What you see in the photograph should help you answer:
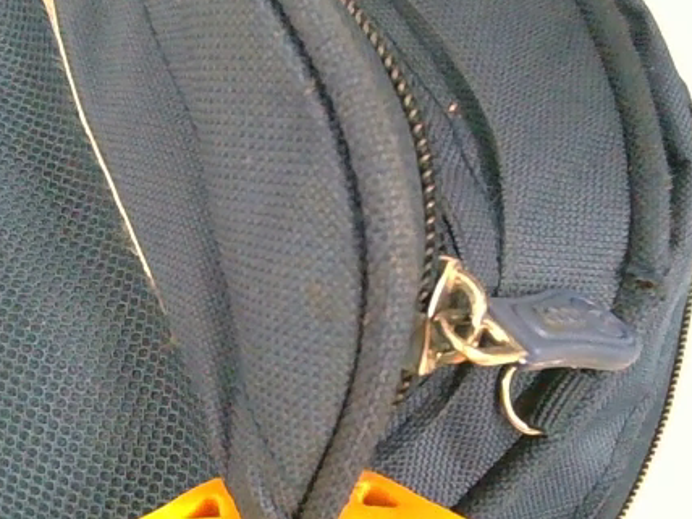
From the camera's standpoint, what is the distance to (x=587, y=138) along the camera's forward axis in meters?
0.11

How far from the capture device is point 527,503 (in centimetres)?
10.5

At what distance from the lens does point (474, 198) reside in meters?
0.10

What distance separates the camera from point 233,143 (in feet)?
0.23

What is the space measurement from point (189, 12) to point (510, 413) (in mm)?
75

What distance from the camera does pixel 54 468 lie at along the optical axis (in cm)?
10.9

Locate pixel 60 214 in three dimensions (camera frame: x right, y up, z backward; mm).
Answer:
(-57, 9, -120)

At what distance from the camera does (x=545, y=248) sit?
0.321 ft

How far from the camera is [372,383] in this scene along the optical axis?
0.07 m

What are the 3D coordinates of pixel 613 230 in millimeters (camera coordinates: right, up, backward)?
(42, 5, -105)

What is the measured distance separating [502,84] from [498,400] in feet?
0.17

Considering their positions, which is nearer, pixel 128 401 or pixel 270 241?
pixel 270 241

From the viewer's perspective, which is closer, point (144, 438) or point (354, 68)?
point (354, 68)

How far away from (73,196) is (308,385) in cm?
7.9

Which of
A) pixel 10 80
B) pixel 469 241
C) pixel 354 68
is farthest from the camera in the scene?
pixel 10 80

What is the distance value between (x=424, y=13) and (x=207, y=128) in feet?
0.18

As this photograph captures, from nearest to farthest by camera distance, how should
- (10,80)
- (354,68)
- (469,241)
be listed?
(354,68) → (469,241) → (10,80)

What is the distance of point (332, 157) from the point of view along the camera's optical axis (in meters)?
0.07

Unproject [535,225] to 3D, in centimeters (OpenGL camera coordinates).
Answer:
(2.8, 0.5, -9.8)

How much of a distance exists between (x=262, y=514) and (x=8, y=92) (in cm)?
10.9

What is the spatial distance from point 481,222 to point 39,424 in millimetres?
85

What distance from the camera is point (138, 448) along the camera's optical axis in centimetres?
10.8
